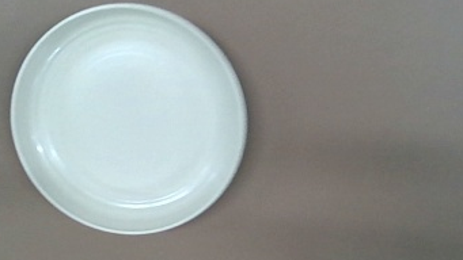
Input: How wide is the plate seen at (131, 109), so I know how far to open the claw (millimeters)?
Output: 199
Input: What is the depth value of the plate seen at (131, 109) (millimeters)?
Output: 460
